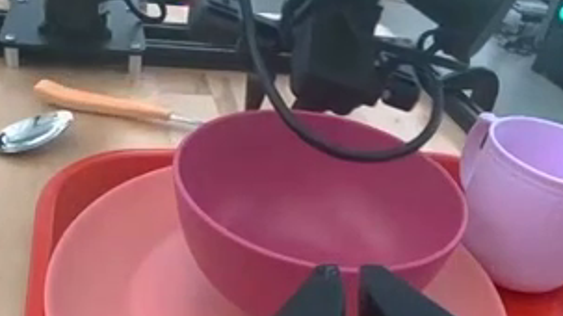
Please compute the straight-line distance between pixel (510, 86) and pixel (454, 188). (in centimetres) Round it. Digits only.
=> 323
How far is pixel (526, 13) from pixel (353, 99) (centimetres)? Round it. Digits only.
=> 389
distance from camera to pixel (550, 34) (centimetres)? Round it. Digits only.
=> 351
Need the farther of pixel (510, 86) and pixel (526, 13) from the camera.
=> pixel (526, 13)
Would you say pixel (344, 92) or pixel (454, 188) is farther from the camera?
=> pixel (344, 92)
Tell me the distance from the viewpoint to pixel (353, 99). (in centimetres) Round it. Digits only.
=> 40
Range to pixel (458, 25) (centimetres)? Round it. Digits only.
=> 37
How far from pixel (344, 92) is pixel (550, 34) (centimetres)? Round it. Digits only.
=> 354
